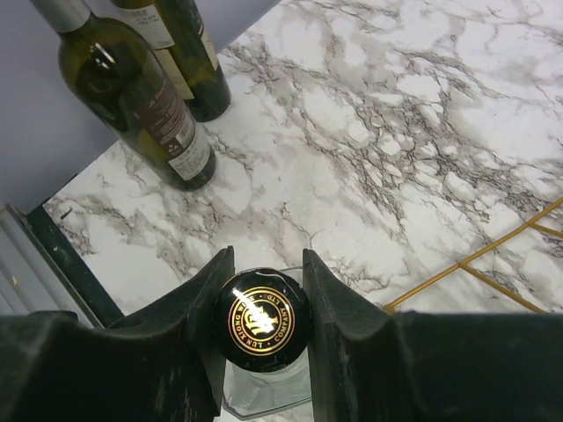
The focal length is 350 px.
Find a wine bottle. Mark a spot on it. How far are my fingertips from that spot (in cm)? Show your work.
Where the fingertips would meet: pixel (270, 258), depth ≈ 14.9 cm
Wine bottle: pixel (110, 68), depth ≈ 25.7 cm
Forward = object depth - fingertip depth = 25.7 - 14.9 = 10.8 cm
Right of the fingertips ≈ -12.5 cm
Down from the fingertips ≈ -12.9 cm
Straight-line distance = sqrt(forward^2 + right^2 + down^2) = sqrt(10.8^2 + (-12.5)^2 + (-12.9)^2) = 21.0 cm
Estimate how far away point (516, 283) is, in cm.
34.3
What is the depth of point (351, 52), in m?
0.480
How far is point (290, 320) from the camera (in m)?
0.107
